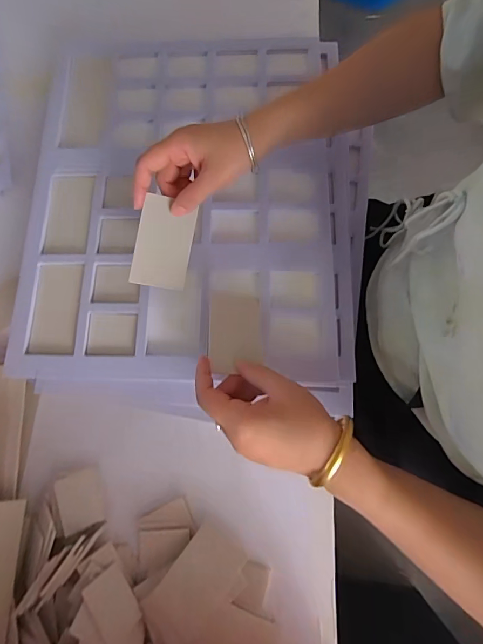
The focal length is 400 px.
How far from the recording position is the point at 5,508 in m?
0.437

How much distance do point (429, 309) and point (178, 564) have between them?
0.353 metres

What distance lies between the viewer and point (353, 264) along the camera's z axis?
478mm

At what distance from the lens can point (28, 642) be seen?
1.430 feet

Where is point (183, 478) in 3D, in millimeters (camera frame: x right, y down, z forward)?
(-66, 166, 479)

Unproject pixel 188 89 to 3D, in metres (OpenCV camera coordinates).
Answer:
(-0.068, -0.297, 0.468)

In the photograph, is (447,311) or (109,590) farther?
(109,590)

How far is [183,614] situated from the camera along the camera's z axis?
0.443m

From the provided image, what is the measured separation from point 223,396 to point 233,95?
1.205 ft

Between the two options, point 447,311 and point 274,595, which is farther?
point 274,595

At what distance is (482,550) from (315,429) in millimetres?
137

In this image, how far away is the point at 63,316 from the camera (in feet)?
1.454

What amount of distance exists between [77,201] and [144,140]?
0.111m

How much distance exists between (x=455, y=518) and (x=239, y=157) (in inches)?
13.13

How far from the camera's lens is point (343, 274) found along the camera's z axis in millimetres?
455

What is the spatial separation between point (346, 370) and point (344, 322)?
0.050 metres

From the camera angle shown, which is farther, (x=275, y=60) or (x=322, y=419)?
(x=275, y=60)

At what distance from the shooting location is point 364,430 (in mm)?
502

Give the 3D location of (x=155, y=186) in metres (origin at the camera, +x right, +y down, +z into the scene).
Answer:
(-0.086, -0.136, 0.380)

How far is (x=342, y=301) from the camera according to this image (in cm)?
44.7

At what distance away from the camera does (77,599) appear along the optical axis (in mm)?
440
